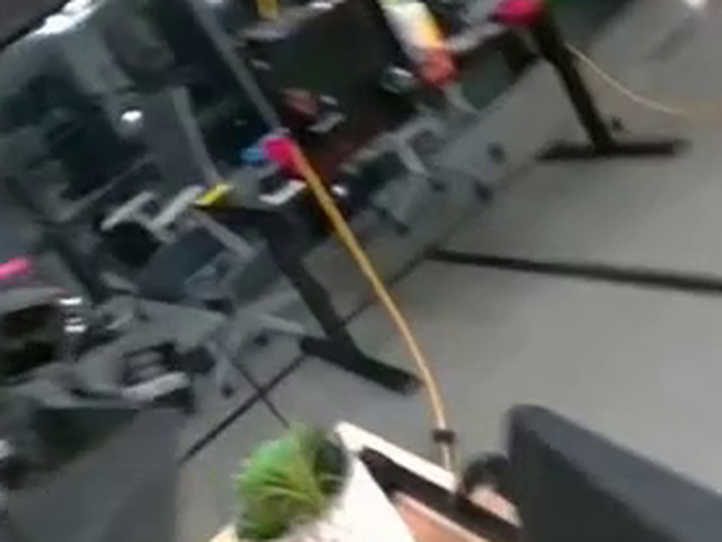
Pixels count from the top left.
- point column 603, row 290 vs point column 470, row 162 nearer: point column 603, row 290
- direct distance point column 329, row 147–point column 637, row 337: 1.08 metres
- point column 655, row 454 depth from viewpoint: 2.03 metres
